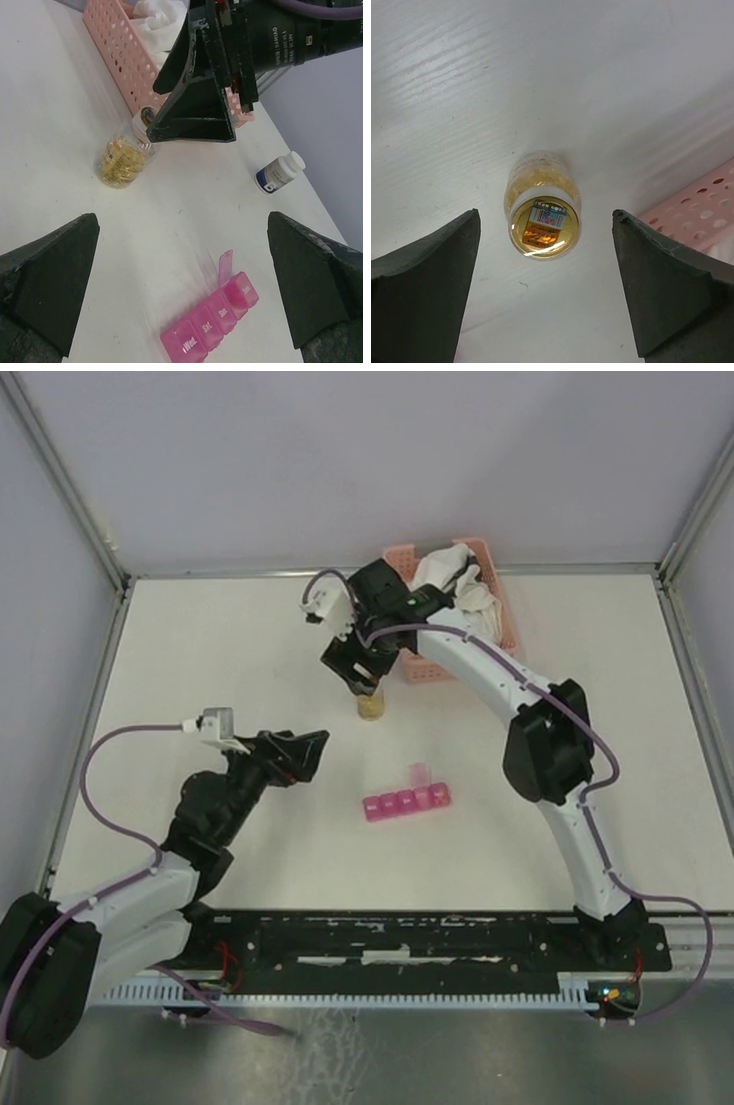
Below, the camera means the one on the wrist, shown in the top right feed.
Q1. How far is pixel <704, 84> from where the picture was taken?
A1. 0.234 m.

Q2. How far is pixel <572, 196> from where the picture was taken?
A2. 0.167 m.

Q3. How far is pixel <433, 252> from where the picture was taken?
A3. 0.090 m.

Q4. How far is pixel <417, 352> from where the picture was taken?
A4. 0.082 m.

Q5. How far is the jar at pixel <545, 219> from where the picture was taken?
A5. 0.154 m.

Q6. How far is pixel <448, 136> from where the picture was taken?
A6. 0.231 m.

